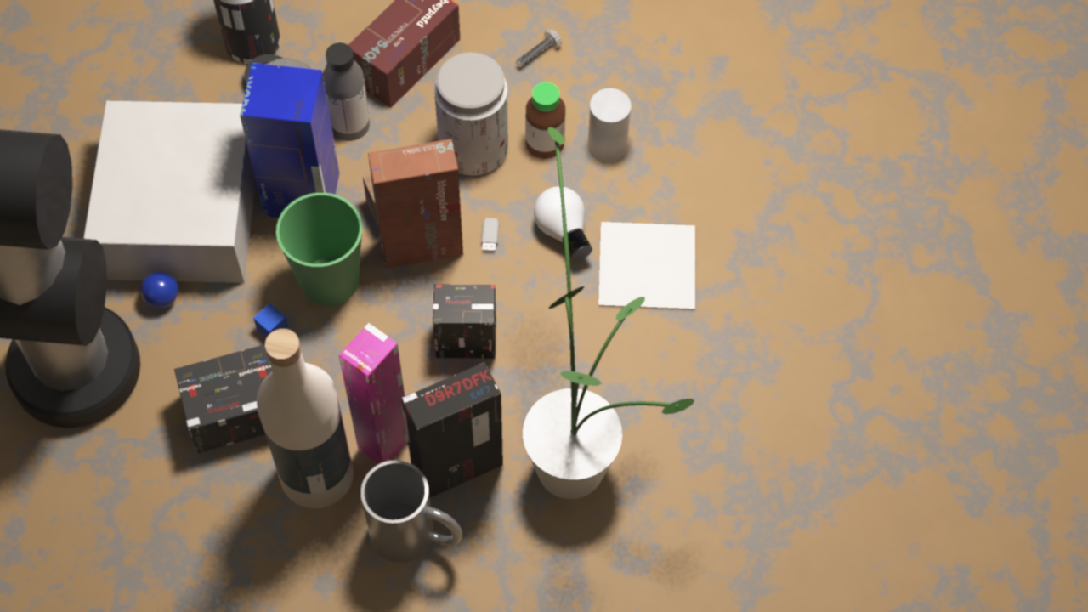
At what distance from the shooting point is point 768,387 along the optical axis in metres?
1.90

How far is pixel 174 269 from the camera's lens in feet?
6.31

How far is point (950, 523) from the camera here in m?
1.82

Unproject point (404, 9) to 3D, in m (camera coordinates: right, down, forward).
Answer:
(-0.161, -0.342, 2.043)

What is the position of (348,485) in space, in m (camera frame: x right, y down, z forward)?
(-0.202, 0.186, 1.831)

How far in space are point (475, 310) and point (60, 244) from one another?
0.42 m

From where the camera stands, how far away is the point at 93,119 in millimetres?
2049

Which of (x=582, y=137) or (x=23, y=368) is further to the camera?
(x=582, y=137)

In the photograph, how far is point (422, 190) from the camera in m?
1.83

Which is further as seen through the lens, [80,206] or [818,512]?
[80,206]

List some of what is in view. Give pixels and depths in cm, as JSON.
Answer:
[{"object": "bulb", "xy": [553, 222], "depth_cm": 193.9}, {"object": "bottle", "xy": [345, 93], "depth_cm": 195.6}]

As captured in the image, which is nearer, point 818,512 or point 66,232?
point 818,512

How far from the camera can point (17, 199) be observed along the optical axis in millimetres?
1540

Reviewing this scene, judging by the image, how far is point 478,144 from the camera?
6.416 feet

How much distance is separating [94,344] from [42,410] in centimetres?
9.4

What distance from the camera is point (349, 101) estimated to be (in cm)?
197.0

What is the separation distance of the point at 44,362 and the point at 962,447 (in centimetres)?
95.3

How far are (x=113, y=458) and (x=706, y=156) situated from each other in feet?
2.43
